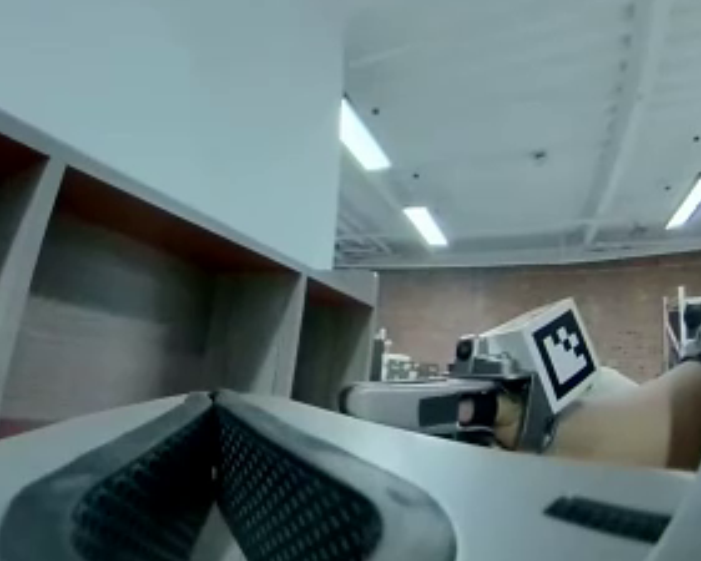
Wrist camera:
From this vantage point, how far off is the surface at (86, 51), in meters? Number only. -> 0.284
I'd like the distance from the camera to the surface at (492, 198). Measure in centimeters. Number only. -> 435.7
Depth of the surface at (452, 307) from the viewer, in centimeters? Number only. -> 576.5
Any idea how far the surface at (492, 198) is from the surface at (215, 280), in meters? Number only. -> 4.345
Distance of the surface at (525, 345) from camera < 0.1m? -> no
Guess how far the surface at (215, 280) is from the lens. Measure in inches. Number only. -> 19.3
